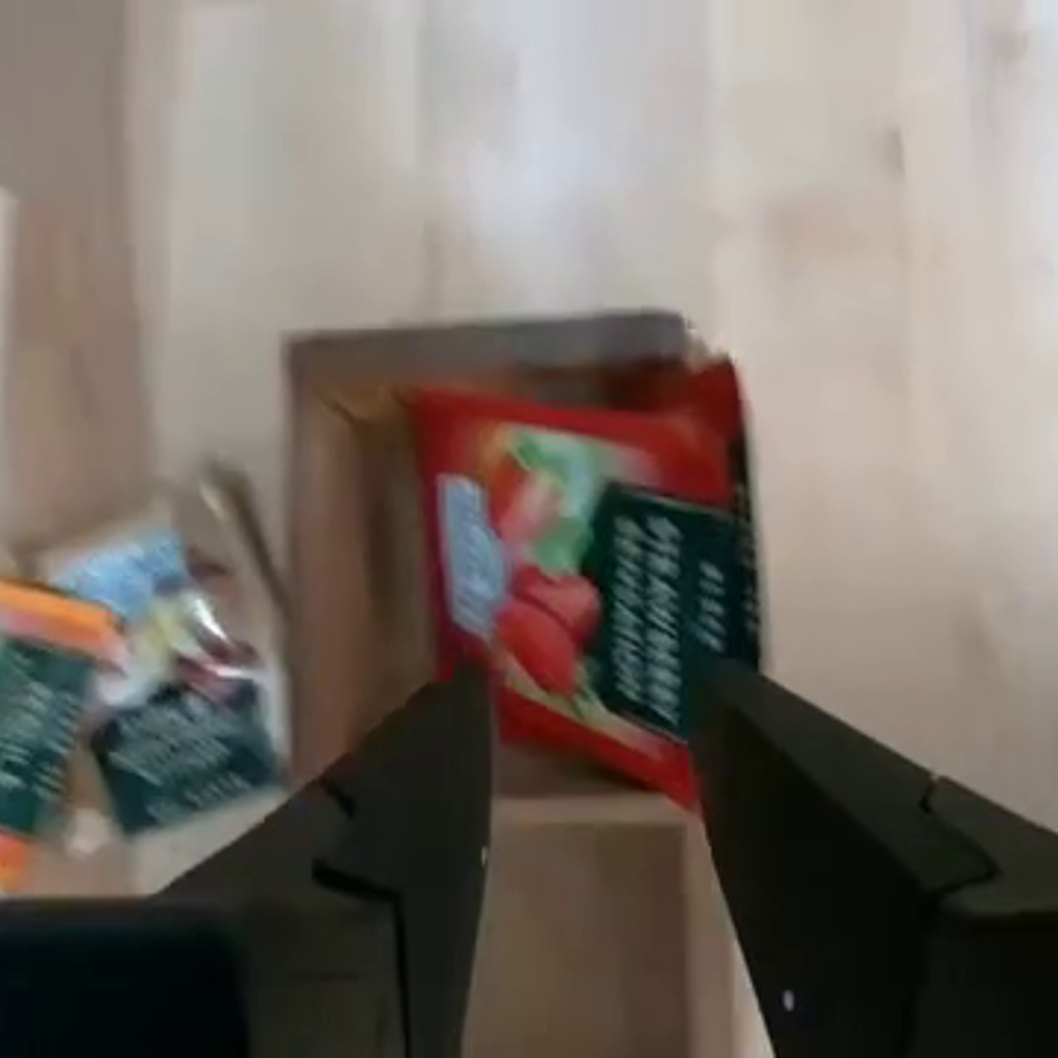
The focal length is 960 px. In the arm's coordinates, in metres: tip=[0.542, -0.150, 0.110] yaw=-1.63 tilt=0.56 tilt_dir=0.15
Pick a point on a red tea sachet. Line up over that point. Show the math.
Red tea sachet: pixel (589, 592)
Going straight down, the gripper lands at: (619, 697)
Error right in the picture ≈ -0.005 m
Error up in the picture ≈ 0.017 m
Picture right, in the arm's axes = (cos(yaw), sin(yaw)) = (cos(-1.63), sin(-1.63)) = (-0.059, -0.998)
Picture up, in the arm's axes = (-sin(yaw), cos(yaw)) = (0.998, -0.059)
Move = error right · picture right + error up · picture up = -0.005 · (-0.059, -0.998) + 0.017 · (0.998, -0.059) = (0.017, 0.004) m
New position = tip + move = (0.542, -0.150) + (0.017, 0.004) = (0.559, -0.146) m
Distance to move = √(0.017² + 0.004²) = 0.017 m
Lined up to begin with (within 0.02 m)? 0.017 < 0.02, so yes
